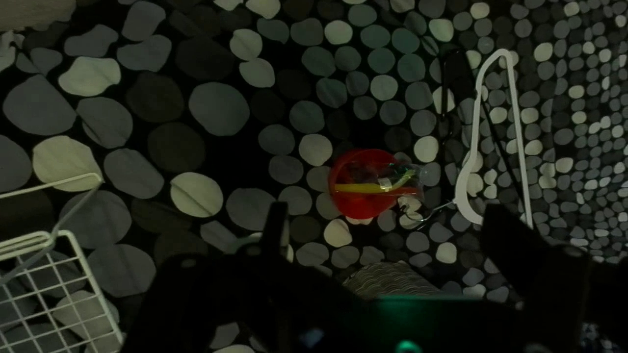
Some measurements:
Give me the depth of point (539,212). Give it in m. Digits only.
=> 0.659
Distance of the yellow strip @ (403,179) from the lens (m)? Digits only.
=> 0.557
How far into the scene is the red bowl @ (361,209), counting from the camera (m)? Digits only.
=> 0.598
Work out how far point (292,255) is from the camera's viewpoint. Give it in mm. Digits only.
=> 613
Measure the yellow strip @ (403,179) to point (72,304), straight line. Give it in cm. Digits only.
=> 55.4
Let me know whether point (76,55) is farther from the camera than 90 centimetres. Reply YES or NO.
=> NO.
